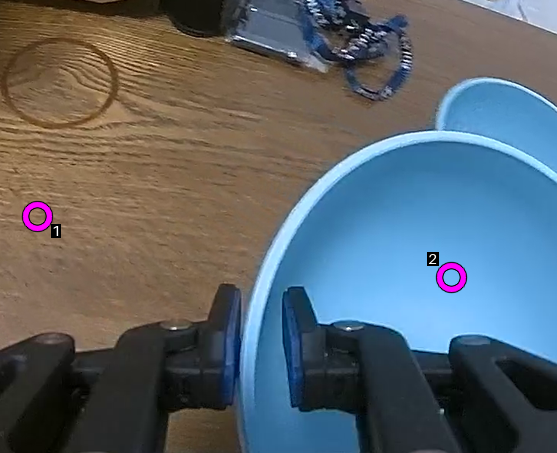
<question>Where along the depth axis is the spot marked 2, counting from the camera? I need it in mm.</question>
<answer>About 208 mm.</answer>
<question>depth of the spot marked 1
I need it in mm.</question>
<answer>About 307 mm.</answer>
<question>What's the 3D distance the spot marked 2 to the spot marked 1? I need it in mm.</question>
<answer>About 226 mm.</answer>
